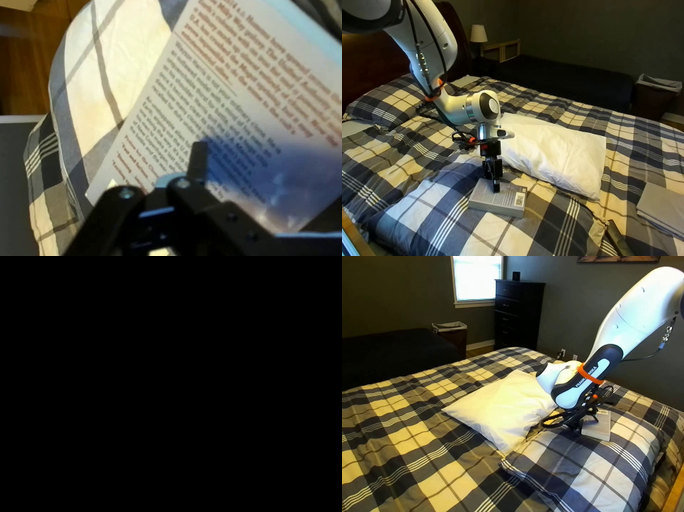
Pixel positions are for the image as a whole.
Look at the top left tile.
what is the distance from camera to the point at (0,119) minus the distance to the book at (252,87)
Measure in inches. No need to be exact. Answer in JSON.
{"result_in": 78}
What's the distance from my viewpoint to the point at (7,10)? Measure in inches. No need to be exact. Answer in JSON.
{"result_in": 115}
The point at (72,30) or the point at (227,80), which one's closer? Answer in JSON.
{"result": "point at (227,80)"}
depth from camera for the point at (114,133)
Measure in inches. No need to be exact. Answer in JSON.
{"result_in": 10}
The point at (143,119) is how far from the camera? Measure in inches. No need to be exact. Answer in JSON.
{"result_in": 7}
Camera-to-point at (188,49) range? Measure in inches. No need to be exact. Answer in JSON.
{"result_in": 6}
